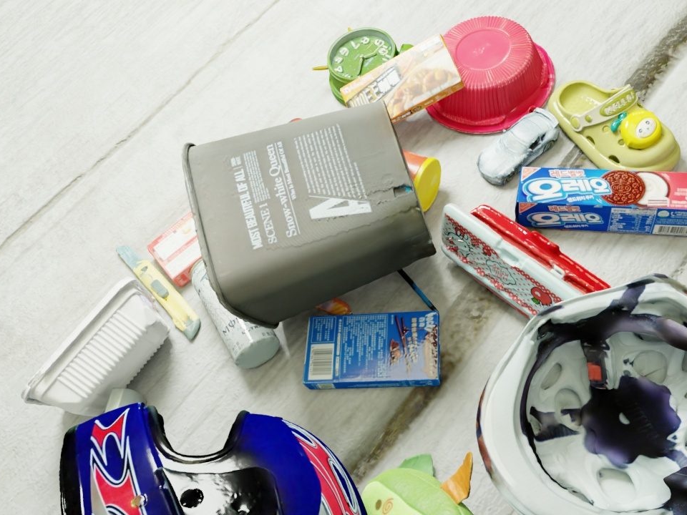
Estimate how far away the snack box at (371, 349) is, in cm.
76.4
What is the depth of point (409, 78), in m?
0.860
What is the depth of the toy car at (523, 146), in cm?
85.5
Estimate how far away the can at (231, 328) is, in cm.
80.6
